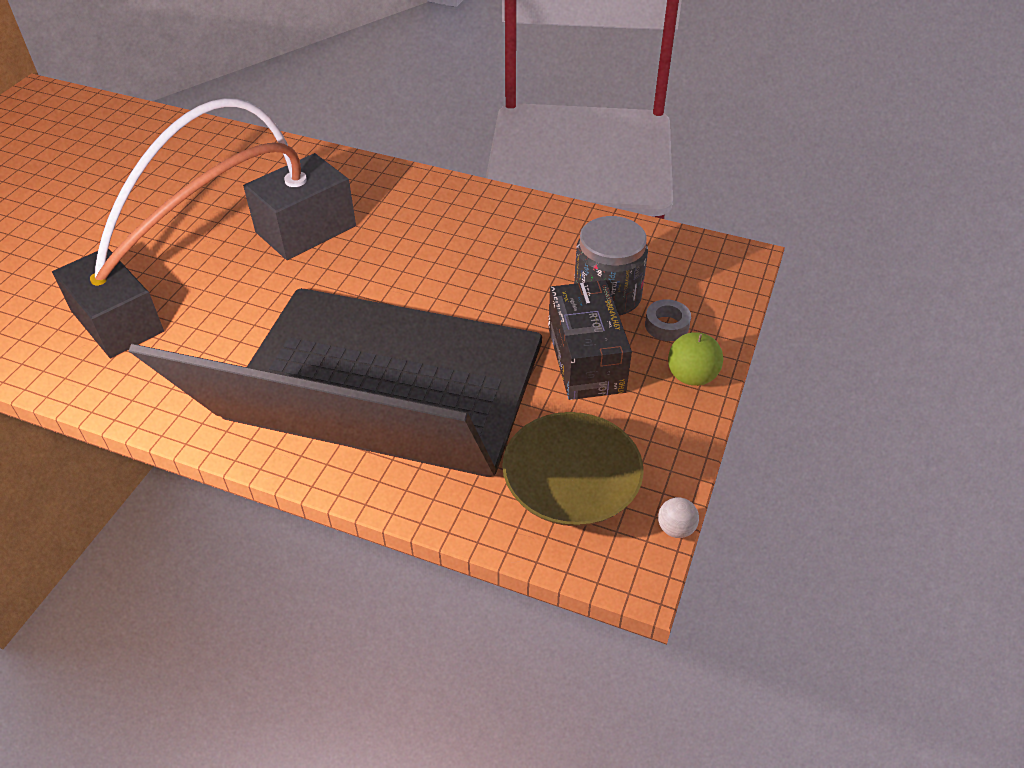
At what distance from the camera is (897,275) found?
262.2 cm

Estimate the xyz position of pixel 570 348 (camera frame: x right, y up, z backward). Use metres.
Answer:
(0.064, 0.039, -1.001)

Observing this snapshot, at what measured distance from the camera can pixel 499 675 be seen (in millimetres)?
1811

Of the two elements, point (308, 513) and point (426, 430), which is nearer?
point (426, 430)

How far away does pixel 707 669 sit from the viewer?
1.82 meters

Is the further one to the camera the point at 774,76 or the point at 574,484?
the point at 774,76

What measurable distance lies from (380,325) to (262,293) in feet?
0.57

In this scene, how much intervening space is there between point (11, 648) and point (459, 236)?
1.34 m

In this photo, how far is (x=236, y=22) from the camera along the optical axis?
3296 millimetres

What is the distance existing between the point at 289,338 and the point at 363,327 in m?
0.09

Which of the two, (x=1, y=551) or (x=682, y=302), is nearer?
(x=682, y=302)

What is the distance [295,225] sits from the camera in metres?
1.18

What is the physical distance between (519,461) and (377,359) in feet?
0.74

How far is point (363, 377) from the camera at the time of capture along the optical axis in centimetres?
104.8

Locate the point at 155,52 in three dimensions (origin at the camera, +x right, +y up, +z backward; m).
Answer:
(-1.232, 1.145, -3.168)

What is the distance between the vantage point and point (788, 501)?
209.3 cm

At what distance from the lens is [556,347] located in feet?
3.54
